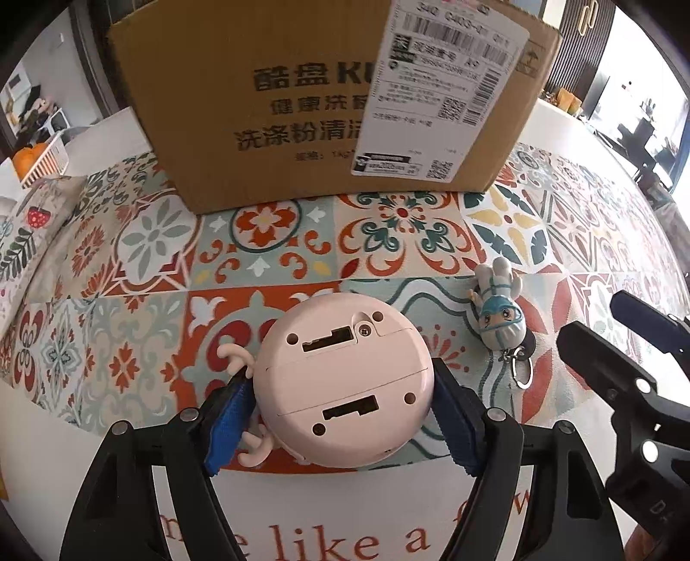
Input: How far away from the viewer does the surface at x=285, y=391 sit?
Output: I'd say 84 millimeters.
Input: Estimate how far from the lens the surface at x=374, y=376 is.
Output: Somewhere near 89 millimeters.
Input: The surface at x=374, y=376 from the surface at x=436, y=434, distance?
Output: Looks like 59 millimeters.
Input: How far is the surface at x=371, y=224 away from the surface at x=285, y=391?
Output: approx 119 millimeters
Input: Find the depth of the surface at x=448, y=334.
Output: 136 millimeters or so.
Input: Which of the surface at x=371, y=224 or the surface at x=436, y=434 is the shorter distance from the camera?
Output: The nearer one is the surface at x=436, y=434.
